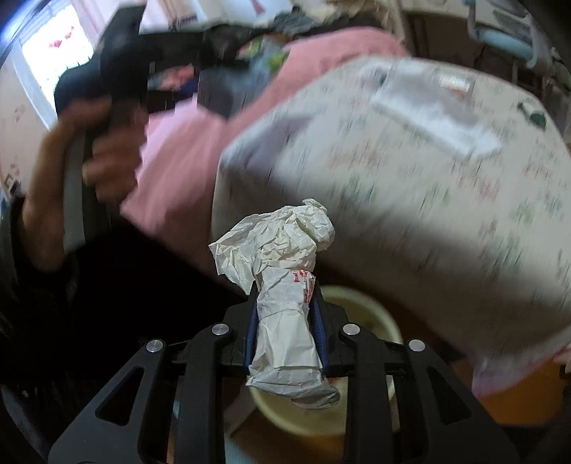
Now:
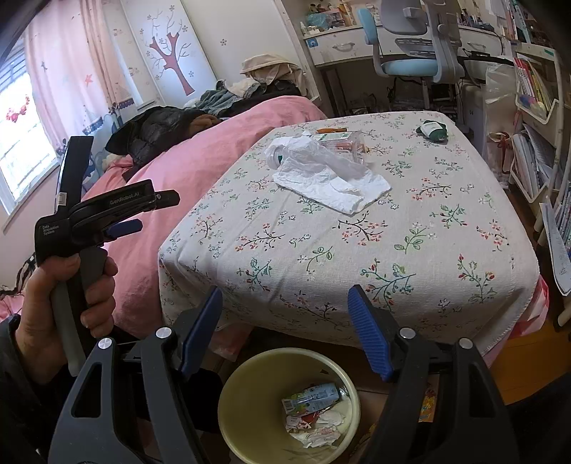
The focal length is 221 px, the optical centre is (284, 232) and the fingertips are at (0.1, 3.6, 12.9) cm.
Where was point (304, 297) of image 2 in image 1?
[406, 242]
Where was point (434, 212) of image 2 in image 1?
[540, 195]
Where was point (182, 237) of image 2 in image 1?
[253, 142]
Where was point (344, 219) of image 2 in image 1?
[457, 166]
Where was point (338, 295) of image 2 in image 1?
[447, 250]
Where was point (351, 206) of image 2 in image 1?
[465, 151]
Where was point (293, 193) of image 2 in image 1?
[395, 120]
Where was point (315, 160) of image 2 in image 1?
[426, 90]
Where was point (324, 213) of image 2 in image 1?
[434, 151]
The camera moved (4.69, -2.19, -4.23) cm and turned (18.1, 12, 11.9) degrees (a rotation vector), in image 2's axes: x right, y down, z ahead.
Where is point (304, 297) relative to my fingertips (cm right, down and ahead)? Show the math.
Match in image 1: (406, 242)
Lens distortion: too large to triangulate
Estimated depth ~ 20.1 cm
Right of the camera ~ 1.9 cm
Down from the camera ~ 6.2 cm
From the fingertips = (right, down, depth) - fingertips = (1.9, 6.2, 20.1) - (0.1, 3.6, 12.9) = (1.8, 2.6, 7.2) cm
Between the fingers? no
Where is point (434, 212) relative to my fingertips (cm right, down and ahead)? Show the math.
Match in image 1: (540, 195)
Lens distortion: too large to triangulate
Estimated depth ~ 19.2 cm
Right of the camera ~ 15.9 cm
Down from the camera ~ -2.0 cm
From the fingertips = (right, down, depth) - fingertips = (15.9, -2.0, 19.2) - (0.1, 3.6, 12.9) = (15.8, -5.6, 6.3) cm
Between the fingers? no
